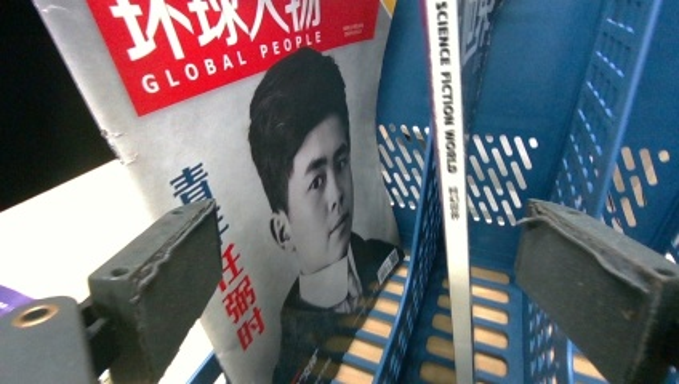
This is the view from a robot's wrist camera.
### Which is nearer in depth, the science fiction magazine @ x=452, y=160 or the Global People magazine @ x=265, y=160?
The science fiction magazine

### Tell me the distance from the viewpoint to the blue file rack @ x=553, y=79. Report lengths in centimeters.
Roughly 24.5 cm

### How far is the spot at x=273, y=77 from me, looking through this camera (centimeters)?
Roughly 17.6 cm

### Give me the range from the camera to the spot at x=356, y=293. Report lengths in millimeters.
Roughly 280 mm

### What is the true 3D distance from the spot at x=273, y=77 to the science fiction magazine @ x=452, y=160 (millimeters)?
Roughly 111 mm

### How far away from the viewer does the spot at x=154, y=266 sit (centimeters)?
Roughly 6.4 cm

